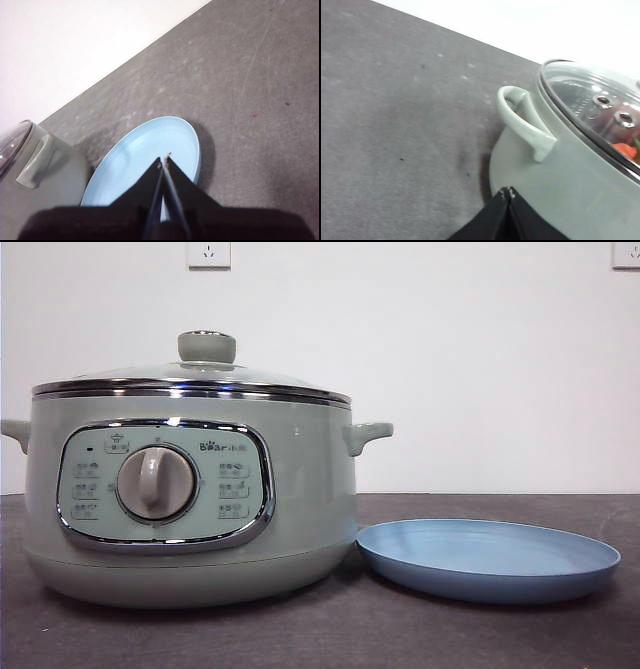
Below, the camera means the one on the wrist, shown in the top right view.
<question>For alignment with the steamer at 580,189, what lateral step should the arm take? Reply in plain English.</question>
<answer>I need to move sideways to line up with the steamer at 580,189, and the move is 5.1 centimetres to the right.</answer>
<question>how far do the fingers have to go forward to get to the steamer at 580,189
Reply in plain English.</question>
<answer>Ignoring sideways offset, the steamer at 580,189 is ahead of the fingertips along the approach axis by 4.8 centimetres.</answer>
